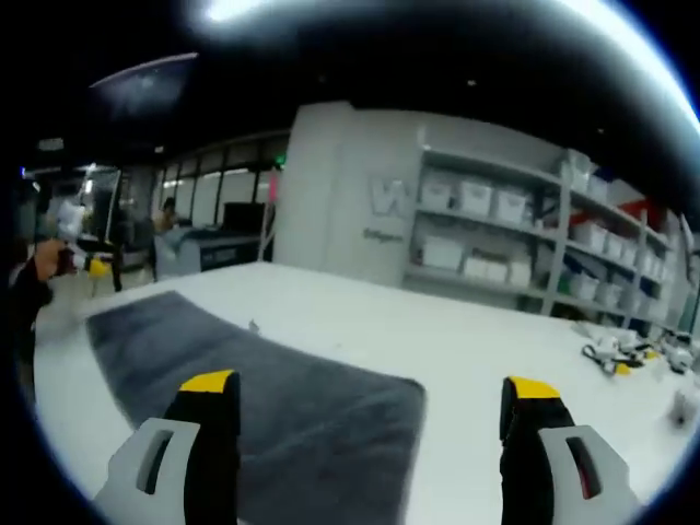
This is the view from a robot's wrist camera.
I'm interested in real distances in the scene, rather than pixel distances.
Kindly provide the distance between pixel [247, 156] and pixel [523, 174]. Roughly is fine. 422 centimeters
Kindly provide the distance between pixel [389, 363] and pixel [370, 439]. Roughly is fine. 20 centimeters
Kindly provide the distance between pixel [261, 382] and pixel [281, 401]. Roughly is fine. 5 centimeters
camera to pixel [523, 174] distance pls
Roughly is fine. 167 centimeters
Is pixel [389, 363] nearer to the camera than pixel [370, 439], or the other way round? pixel [370, 439]
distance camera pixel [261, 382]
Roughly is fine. 29 centimeters
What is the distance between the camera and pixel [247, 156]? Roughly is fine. 348 centimeters
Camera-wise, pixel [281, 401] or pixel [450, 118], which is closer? pixel [281, 401]
